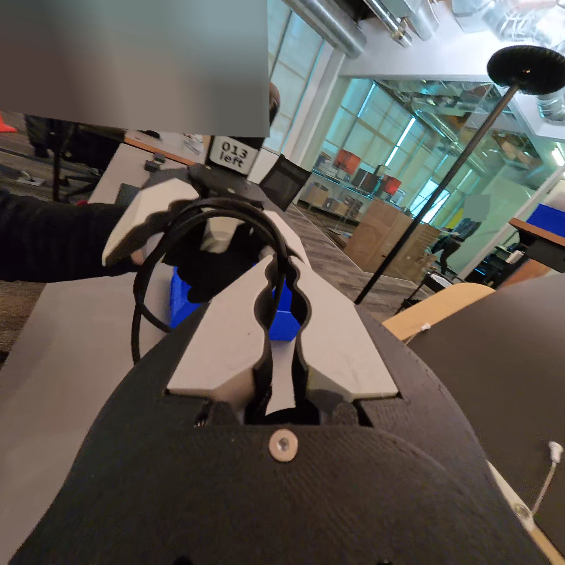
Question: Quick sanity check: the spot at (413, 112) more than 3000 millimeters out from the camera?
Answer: yes

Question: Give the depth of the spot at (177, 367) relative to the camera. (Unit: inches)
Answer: 2.7 inches

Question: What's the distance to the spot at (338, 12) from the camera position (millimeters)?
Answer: 3473 millimeters

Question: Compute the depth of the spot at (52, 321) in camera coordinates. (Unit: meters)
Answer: 0.386 meters

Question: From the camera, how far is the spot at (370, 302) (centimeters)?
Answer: 274.3 centimeters

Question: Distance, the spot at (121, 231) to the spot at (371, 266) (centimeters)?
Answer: 371.2 centimeters

